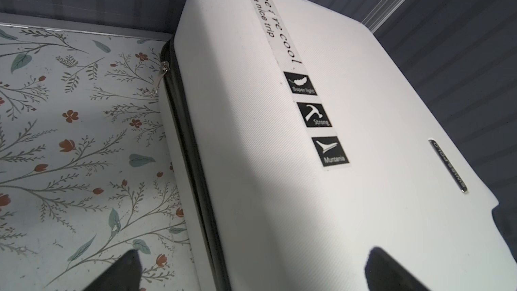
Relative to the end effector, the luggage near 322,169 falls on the right.
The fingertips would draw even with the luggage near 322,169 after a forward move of six centimetres.
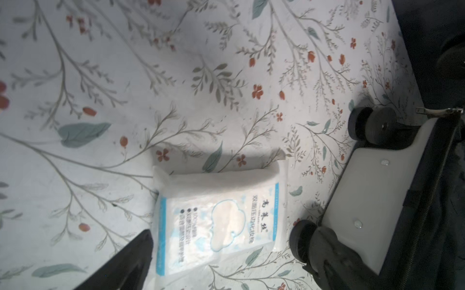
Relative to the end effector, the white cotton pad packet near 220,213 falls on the left.
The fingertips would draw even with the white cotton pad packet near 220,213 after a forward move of five centimetres.
